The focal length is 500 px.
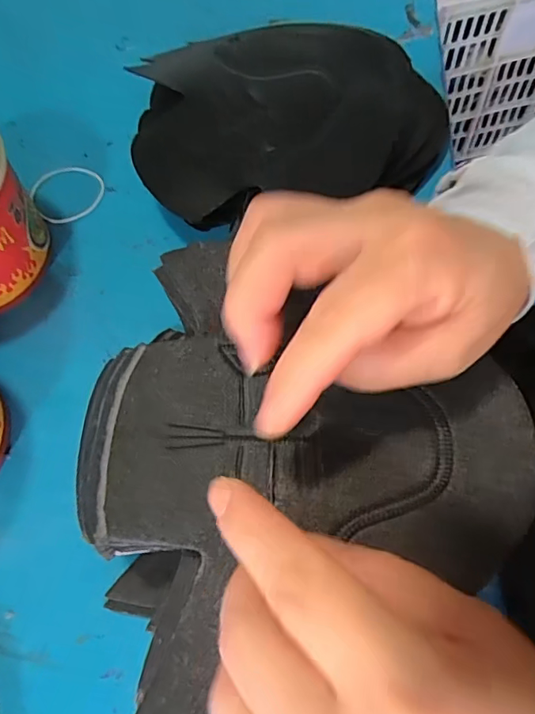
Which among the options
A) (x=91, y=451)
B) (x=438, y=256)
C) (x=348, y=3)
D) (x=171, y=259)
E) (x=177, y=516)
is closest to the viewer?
(x=438, y=256)

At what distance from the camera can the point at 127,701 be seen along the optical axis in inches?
9.45

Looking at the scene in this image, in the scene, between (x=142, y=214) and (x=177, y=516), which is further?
(x=142, y=214)

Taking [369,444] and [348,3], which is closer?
[369,444]

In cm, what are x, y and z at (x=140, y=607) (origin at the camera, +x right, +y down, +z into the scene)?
(-6.4, 12.5, 25.2)

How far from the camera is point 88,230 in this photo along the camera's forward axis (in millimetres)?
359

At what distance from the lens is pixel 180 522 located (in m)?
0.207

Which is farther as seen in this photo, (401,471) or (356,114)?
(356,114)

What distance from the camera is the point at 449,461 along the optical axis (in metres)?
0.210

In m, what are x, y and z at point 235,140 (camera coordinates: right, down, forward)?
(-0.022, -0.148, 0.344)

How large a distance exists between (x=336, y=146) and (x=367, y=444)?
0.232 metres

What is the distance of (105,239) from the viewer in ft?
1.162

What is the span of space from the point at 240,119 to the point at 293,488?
261mm

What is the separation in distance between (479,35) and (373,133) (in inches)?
18.71

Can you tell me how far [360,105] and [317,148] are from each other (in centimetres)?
4.9

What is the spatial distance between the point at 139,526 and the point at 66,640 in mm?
99

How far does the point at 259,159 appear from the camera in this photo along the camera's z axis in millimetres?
343

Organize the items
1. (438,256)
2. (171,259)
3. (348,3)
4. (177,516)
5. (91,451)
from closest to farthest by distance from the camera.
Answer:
(438,256), (177,516), (91,451), (171,259), (348,3)

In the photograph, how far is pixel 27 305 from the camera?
342mm

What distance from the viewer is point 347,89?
0.366 m

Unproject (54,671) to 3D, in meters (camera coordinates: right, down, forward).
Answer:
(-0.105, 0.154, 0.247)

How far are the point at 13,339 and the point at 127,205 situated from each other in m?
0.124

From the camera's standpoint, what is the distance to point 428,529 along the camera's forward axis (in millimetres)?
200
